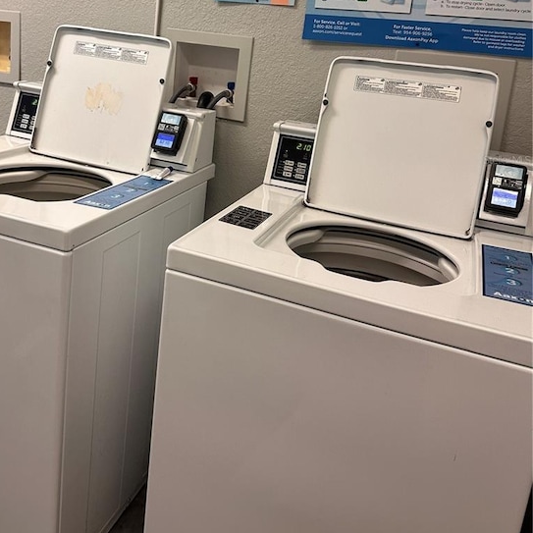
The breadth of the washer lid at <403, 144> is about 0.39 m.
The white metal machine side panel at <115, 371> sits 1.82 m from the camera.
The depth of the washer lid at <403, 144> is 1.88 m.
